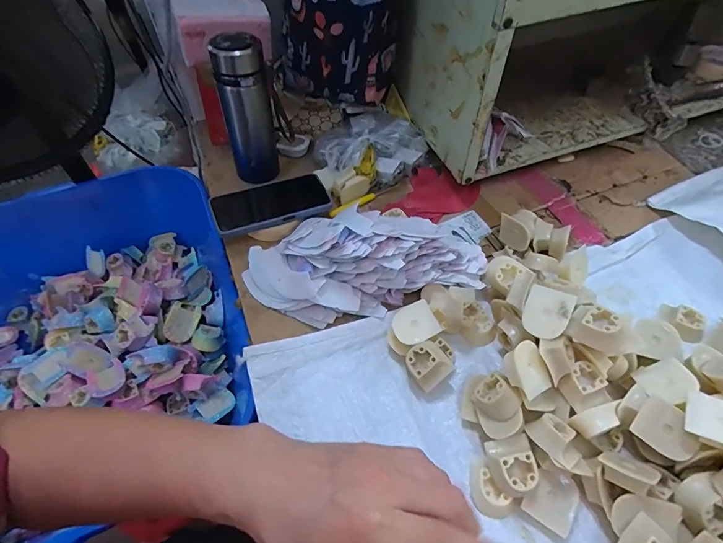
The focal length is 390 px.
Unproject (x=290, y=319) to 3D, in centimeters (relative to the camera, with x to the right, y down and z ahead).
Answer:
(-8.9, 6.0, 48.2)

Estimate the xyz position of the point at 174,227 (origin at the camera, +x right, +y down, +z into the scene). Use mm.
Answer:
(-389, -92, 801)

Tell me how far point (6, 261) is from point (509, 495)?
2.941ft

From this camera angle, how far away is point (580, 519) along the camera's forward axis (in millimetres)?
359

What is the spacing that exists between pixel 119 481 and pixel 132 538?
27.1 cm

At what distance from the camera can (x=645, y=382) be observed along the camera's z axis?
1.235ft

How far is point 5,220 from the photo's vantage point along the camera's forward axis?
27.51 inches

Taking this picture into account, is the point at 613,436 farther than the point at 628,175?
No

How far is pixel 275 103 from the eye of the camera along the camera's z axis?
1.895ft

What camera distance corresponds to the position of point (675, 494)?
0.33 meters

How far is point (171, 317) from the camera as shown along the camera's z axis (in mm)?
579

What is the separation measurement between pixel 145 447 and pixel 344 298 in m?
0.26

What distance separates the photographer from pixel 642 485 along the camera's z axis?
0.33 metres

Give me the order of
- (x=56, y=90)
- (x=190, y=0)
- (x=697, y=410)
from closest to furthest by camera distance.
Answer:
(x=697, y=410)
(x=56, y=90)
(x=190, y=0)

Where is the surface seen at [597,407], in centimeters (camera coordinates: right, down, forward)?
(22.1, 12.8, 36.2)

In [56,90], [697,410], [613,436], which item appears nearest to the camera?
[697,410]

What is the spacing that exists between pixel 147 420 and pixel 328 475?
0.450 feet

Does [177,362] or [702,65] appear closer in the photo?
[177,362]

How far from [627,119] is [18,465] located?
0.84 metres

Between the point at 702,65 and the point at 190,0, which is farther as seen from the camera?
the point at 702,65

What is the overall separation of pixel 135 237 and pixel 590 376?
2.690ft

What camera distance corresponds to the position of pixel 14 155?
0.54 m

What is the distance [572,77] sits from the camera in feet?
2.59
